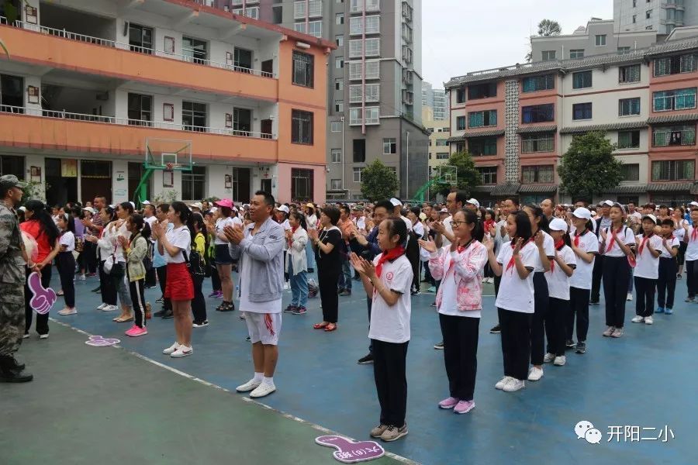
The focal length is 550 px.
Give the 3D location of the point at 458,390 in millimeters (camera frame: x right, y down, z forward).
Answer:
(965, 1395, 4871)

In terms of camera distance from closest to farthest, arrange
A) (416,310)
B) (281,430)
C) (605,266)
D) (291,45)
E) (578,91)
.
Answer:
(281,430), (605,266), (416,310), (291,45), (578,91)

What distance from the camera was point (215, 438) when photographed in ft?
13.8

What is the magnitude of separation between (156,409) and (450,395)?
2.64m

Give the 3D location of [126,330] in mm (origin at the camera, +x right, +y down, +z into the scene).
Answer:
(-3106, 1367, 7715)

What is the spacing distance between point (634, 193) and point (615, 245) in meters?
33.8

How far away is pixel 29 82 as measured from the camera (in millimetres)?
18547

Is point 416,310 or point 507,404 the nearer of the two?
point 507,404

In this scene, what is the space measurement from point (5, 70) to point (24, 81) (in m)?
0.63

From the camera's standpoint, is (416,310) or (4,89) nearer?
(416,310)

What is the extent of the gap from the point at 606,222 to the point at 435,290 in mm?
3688

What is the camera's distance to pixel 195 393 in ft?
17.0

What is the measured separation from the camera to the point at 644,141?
3741 cm

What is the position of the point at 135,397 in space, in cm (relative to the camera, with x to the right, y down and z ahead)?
(-196, 151, 508)

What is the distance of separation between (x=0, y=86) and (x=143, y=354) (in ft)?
51.9

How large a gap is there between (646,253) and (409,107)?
42477 millimetres

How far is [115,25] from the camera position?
2059 centimetres

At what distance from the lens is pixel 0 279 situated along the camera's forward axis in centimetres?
552

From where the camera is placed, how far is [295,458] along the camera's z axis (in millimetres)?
3850

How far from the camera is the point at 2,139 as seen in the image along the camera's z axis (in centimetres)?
1722

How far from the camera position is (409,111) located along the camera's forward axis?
162 feet

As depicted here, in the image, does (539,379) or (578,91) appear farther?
(578,91)

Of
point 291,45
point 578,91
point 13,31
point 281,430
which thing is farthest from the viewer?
point 578,91
